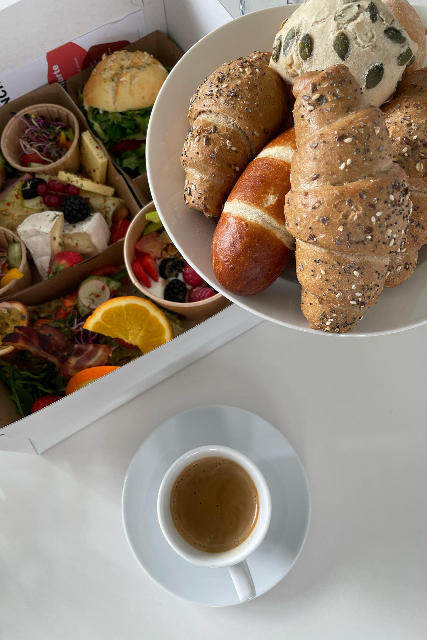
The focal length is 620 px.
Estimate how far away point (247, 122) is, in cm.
30.2
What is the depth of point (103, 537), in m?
0.386
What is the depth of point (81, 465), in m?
0.398
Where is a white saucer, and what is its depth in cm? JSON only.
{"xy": [273, 473], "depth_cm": 37.9}
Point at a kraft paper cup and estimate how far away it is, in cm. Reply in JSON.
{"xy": [172, 306], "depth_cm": 40.0}
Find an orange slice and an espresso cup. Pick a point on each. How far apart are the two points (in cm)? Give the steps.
Orange slice: pixel (132, 322), depth ≈ 40.2 cm
Espresso cup: pixel (230, 555), depth ≈ 34.1 cm
Offset across the image ≈ 14.2 cm
Depth offset = 40.2 − 34.1 = 6.1 cm
Distance = √(offset across the image² + depth offset²) = √(14.2² + 6.1²) = 15.5 cm
